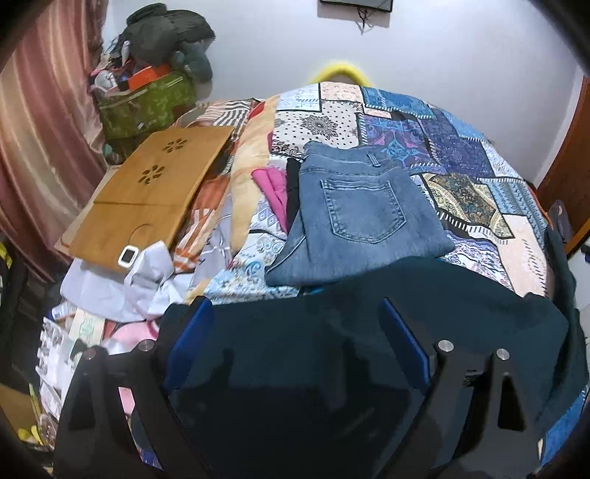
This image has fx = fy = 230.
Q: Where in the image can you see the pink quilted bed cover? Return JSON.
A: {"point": null}
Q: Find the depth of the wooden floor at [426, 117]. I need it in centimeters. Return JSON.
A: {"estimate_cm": null}
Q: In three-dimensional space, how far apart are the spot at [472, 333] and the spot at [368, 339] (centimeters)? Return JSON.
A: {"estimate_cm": 11.4}
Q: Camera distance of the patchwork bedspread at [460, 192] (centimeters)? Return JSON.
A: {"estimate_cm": 35.7}
